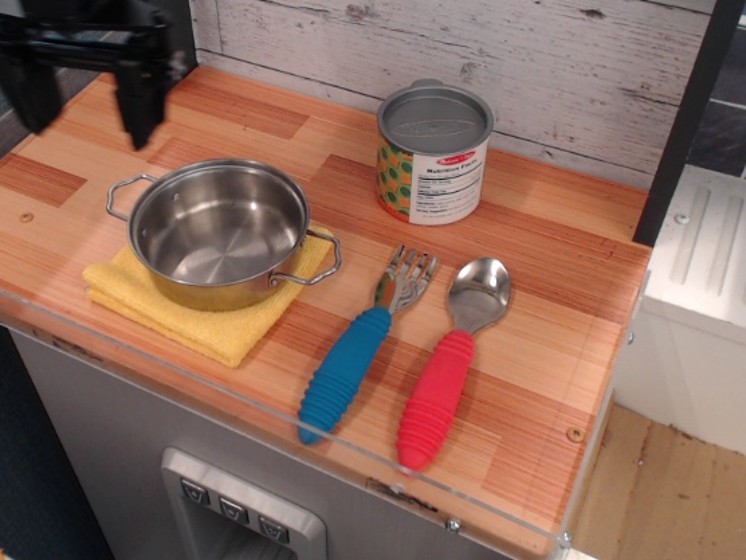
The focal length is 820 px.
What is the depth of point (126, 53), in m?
0.359
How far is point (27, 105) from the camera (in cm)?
39.0
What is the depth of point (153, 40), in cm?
36.2
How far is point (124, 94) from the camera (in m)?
0.366
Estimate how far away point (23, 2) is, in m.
0.348
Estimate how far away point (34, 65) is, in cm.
39.0
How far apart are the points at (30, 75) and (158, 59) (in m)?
0.076
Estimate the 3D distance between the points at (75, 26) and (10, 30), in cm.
4.5
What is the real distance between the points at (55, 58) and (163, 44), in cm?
5.6
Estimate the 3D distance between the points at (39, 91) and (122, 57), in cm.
6.6
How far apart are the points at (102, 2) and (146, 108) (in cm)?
5.0
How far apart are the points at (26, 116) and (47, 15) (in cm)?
6.3
